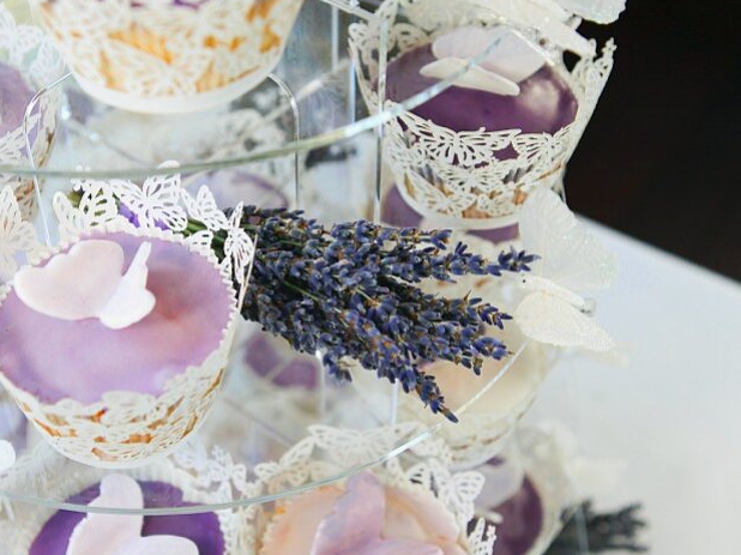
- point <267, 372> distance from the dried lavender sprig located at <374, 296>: 0.19 meters.
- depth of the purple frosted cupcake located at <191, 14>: 0.45 meters.
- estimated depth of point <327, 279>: 0.54 meters.
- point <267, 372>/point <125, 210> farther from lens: Point <267, 372>.
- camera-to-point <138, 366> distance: 0.52 meters.
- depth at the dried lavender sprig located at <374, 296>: 0.54 meters.
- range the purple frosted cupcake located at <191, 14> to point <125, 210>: 0.13 meters.
